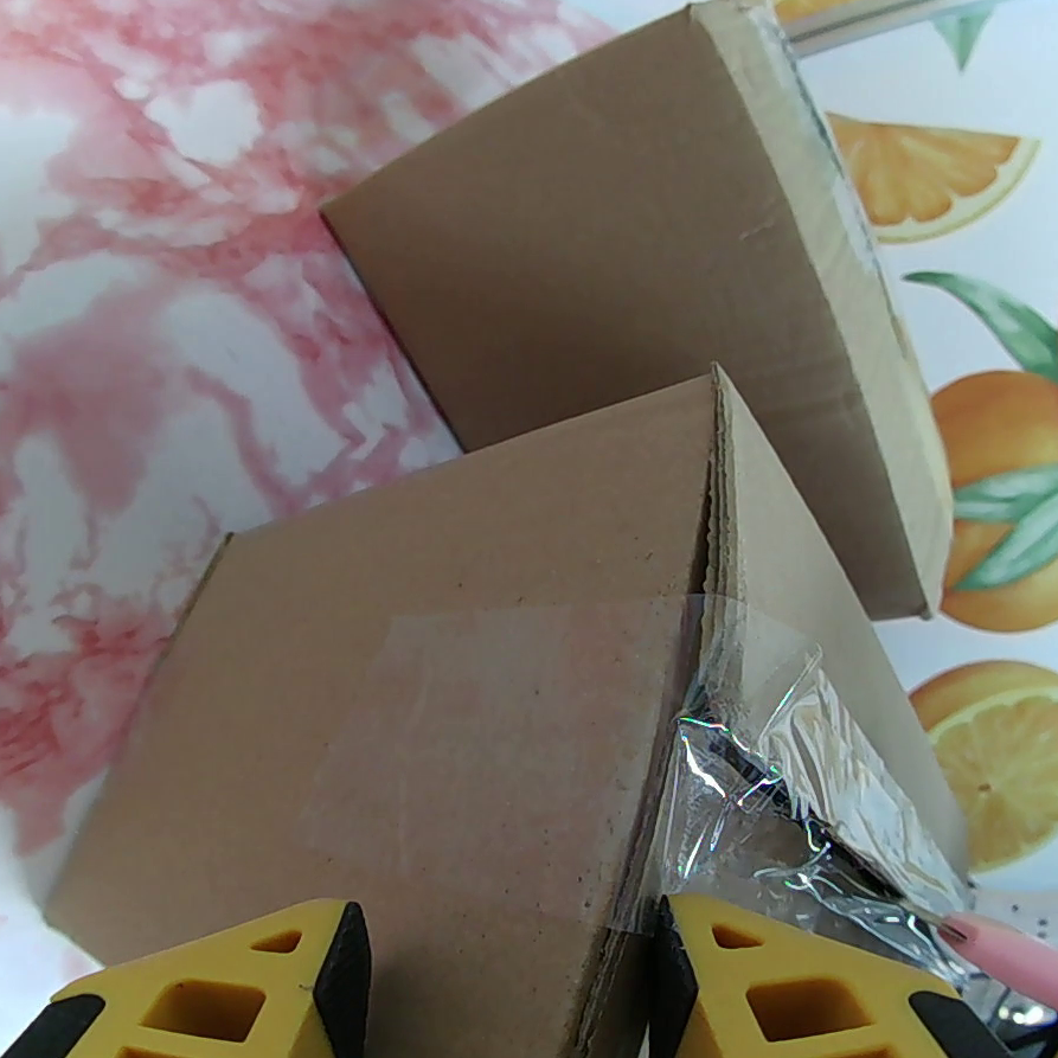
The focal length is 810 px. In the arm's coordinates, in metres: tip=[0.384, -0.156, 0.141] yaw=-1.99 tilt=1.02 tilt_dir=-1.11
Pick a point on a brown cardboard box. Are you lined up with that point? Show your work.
Brown cardboard box: pixel (459, 768)
Going straight down, the gripper lands at: (457, 906)
Error right in the picture ~ 0.011 m
Error up in the picture ~ 0.017 m
Picture right, in the arm's axes = (cos(yaw), sin(yaw)) = (cos(-1.99), sin(-1.99)) = (-0.407, -0.913)
Picture up, in the arm's axes = (-sin(yaw), cos(yaw)) = (0.913, -0.407)
Move = error right * picture right + error up * picture up = 0.011 * (-0.407, -0.913) + 0.017 * (0.913, -0.407) = (0.011, -0.017) m
Goal = tip + move = (0.384, -0.156) + (0.011, -0.017) = (0.395, -0.173) m
Length of the move = sqrt(0.011**2 + (-0.017)**2) = 0.02025 m
Lined up (within 0.02 m)? 0.02025 >= 0.02, so no
